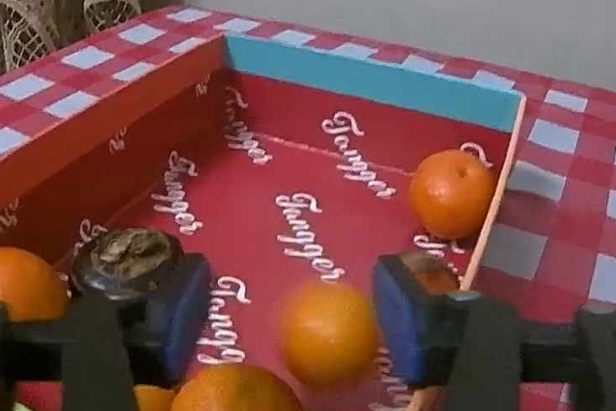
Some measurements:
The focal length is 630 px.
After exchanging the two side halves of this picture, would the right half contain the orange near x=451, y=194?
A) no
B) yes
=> A
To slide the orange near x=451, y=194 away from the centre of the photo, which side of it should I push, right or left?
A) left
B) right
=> A
